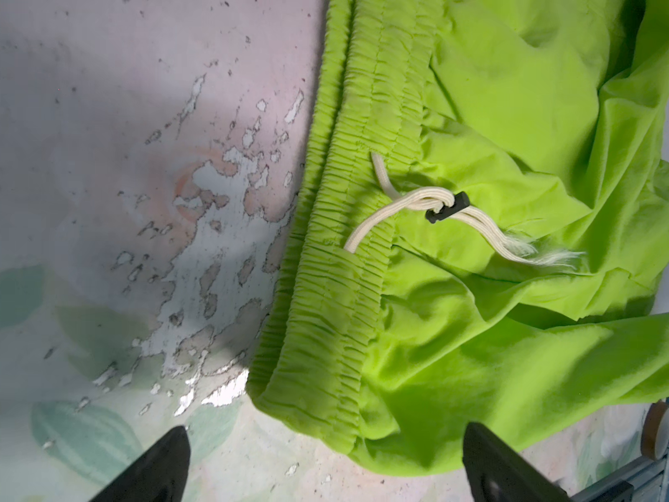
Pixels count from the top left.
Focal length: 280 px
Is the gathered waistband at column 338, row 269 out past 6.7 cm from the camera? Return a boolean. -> true
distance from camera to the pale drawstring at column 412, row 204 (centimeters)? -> 14.5 cm
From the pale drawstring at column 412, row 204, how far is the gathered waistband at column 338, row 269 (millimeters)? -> 50 mm
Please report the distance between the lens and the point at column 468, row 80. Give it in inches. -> 6.8 in
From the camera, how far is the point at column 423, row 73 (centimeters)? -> 15.5 cm
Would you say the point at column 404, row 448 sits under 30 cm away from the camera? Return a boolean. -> true
